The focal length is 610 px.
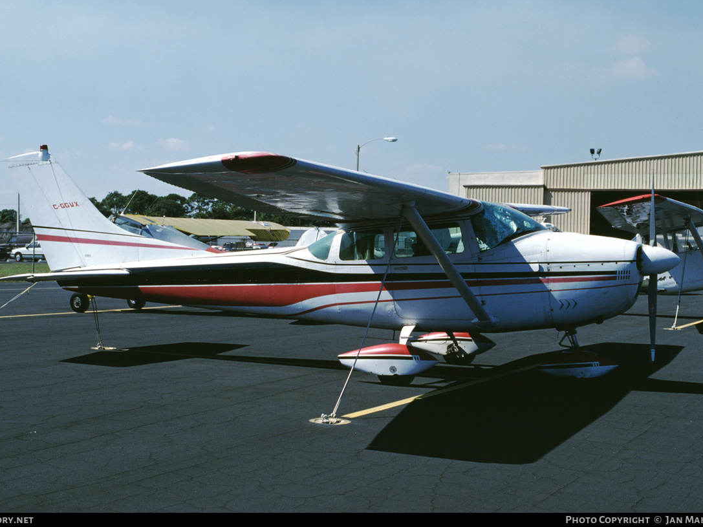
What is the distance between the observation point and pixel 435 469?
4.39m

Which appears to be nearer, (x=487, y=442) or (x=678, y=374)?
(x=487, y=442)

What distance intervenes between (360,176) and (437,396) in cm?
270

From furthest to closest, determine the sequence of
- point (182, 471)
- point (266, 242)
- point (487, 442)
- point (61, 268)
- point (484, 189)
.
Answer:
1. point (266, 242)
2. point (484, 189)
3. point (61, 268)
4. point (487, 442)
5. point (182, 471)

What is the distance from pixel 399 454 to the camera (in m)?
4.75

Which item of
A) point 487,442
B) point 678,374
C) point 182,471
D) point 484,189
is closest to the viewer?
point 182,471

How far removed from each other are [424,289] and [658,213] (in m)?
8.70

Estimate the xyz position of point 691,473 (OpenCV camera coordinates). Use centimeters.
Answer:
(240, 149, 433)

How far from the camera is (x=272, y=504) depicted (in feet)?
12.1

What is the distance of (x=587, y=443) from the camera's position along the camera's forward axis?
199 inches

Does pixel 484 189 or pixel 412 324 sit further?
pixel 484 189

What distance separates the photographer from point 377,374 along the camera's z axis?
22.1 ft

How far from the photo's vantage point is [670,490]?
157 inches

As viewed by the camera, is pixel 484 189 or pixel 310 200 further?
pixel 484 189

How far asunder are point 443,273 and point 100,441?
167 inches

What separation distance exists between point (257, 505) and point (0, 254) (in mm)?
51193

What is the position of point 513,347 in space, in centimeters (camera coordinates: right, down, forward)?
(277, 144, 1044)

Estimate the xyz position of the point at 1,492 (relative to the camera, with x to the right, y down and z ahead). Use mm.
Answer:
(-2228, 1458, 3820)

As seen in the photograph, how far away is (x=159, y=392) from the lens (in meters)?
6.82

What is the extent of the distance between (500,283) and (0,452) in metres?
5.28

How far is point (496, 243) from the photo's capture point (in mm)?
7315

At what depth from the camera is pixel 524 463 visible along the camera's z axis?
453 centimetres

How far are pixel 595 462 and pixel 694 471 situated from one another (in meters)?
0.65
